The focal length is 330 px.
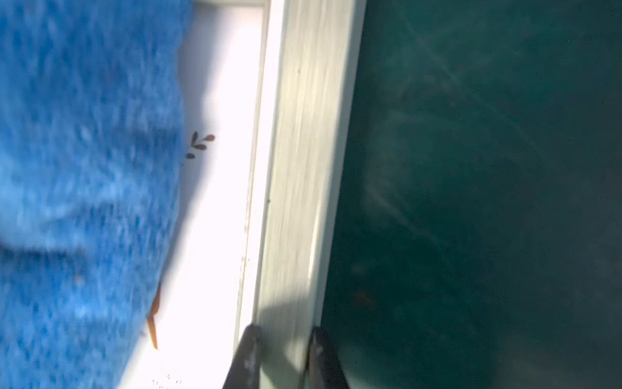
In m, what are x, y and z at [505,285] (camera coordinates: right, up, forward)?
(0.049, -0.022, 0.094)

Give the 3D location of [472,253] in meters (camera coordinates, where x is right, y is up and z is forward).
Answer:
(0.042, -0.014, 0.094)

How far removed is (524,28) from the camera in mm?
82

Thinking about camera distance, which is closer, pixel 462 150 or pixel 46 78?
pixel 46 78

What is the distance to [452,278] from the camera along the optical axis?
96mm

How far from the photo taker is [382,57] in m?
0.088

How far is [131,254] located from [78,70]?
0.045 metres

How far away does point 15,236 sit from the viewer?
0.068 metres

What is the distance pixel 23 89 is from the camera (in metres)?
0.055

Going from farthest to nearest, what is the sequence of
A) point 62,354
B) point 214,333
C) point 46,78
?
point 214,333 > point 62,354 > point 46,78

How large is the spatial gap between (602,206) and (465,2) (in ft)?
0.182

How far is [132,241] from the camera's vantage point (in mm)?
83

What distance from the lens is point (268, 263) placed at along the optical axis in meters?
0.092

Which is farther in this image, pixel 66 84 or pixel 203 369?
pixel 203 369

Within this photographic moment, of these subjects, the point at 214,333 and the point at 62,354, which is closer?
the point at 62,354

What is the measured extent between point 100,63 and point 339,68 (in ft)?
0.176

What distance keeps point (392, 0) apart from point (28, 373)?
0.429ft

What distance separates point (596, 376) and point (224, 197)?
105 mm

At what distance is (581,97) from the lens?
0.083m

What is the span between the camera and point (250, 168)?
3.69 inches

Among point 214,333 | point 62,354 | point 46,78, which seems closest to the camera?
point 46,78

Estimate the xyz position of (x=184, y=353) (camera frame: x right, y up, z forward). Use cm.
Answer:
(-4.5, -5.2, 11.3)
